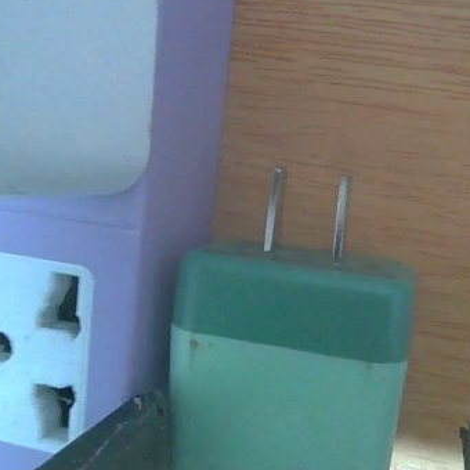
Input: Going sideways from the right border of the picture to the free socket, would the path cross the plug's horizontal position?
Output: yes
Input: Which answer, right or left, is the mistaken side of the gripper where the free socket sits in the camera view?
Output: right
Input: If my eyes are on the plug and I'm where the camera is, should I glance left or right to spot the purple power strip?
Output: left
